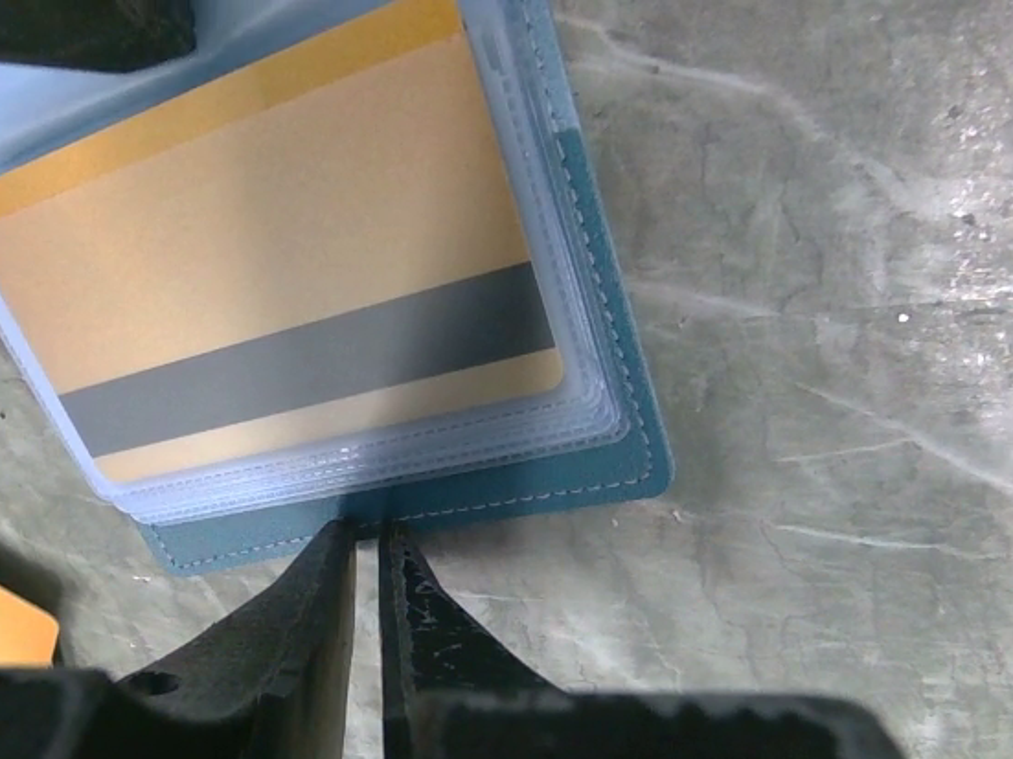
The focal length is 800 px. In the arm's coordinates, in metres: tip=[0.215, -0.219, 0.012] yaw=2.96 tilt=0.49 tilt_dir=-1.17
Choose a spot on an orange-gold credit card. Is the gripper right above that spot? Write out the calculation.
Orange-gold credit card: pixel (254, 256)
Spot straight below the gripper: (374, 527)
Error right in the picture ~ -0.014 m
Error up in the picture ~ 0.054 m
Picture right, in the arm's axes = (cos(yaw), sin(yaw)) = (cos(2.96), sin(2.96)) = (-0.984, 0.181)
Picture up, in the arm's axes = (-sin(yaw), cos(yaw)) = (-0.181, -0.984)
Move = error right * picture right + error up * picture up = -0.014 * (-0.984, 0.181) + 0.054 * (-0.181, -0.984) = (0.004, -0.056) m
New position = tip + move = (0.215, -0.219) + (0.004, -0.056) = (0.219, -0.275) m
Distance to move = sqrt(0.004**2 + (-0.056)**2) = 0.056 m
Lined up (within 0.02 m)? 0.056 >= 0.02, so no
